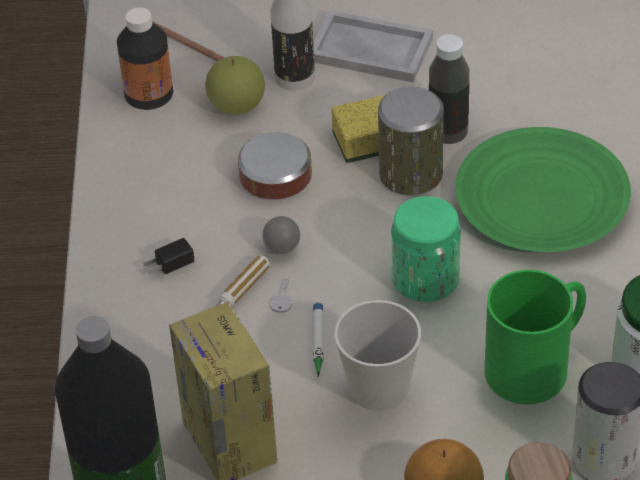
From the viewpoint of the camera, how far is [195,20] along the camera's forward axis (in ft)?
8.319

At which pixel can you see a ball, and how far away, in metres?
[281,235], 2.226 metres

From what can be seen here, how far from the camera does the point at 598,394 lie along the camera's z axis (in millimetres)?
1949

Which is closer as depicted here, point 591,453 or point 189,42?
point 591,453

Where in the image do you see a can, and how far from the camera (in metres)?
(607, 422), 1.947 metres

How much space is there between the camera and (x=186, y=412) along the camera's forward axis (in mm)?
2061

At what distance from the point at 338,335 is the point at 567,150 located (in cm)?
43.5

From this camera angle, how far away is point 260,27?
252.2 centimetres

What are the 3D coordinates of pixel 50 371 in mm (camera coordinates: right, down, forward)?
(-446, 218, 3315)

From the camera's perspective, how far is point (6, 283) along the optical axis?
3453mm

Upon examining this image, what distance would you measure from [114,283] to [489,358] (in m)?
0.439

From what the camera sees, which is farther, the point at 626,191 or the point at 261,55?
the point at 261,55

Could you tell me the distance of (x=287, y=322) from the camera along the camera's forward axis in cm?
218.7

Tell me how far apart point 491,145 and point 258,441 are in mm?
520

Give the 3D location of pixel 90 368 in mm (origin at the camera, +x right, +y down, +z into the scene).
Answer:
(-205, 115, 1792)

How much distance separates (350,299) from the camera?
2.207 m

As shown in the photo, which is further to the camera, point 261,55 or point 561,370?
point 261,55

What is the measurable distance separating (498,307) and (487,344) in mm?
43

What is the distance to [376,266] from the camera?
2239 millimetres
